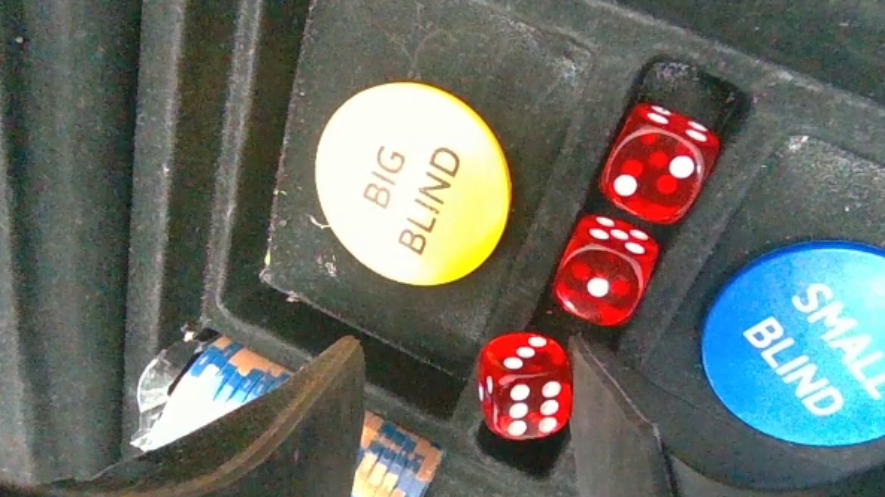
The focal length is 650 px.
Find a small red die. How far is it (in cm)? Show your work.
Pixel: (524, 367)
Edges: (520, 333), (529, 438)
Size in the image = sqrt((529 - 520)^2 + (438 - 333)^2) = 105 px
Physical size ≈ 2.3 cm
Depth = focal length * physical size / size in the image = 650 * 2.3 / 105 = 14.2 cm
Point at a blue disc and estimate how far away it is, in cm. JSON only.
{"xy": [829, 327], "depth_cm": 13.3}
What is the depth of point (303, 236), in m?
0.172
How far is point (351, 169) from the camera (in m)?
0.154
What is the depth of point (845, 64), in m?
0.110
